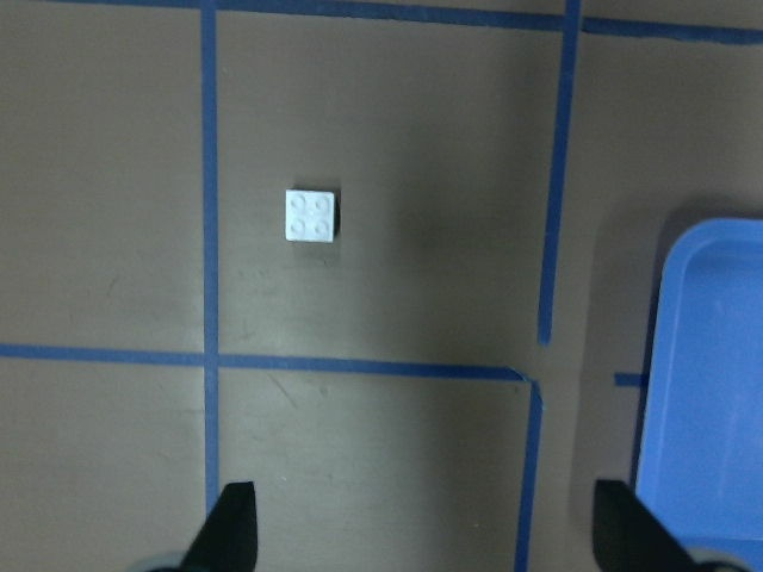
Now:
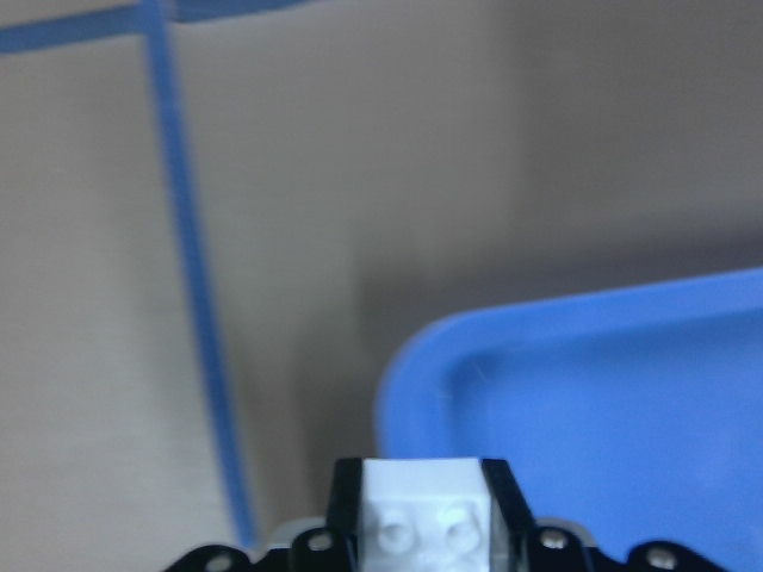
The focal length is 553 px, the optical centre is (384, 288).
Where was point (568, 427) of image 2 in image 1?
out of view
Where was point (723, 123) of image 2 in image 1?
out of view
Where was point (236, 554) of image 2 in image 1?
on the gripper
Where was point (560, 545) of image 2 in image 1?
on the gripper
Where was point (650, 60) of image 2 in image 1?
out of view
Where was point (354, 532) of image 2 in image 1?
on the gripper
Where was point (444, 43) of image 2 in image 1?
out of view
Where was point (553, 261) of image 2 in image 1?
out of view
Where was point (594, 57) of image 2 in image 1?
out of view
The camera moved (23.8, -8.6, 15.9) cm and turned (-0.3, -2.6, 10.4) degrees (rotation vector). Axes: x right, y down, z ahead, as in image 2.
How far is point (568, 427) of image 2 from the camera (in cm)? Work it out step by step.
Match in image 1: out of view, so can't triangulate
Depth by eye ≈ 23.0 cm
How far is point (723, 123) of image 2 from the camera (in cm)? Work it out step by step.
Match in image 1: out of view, so can't triangulate
Depth by eye ≈ 21.1 cm
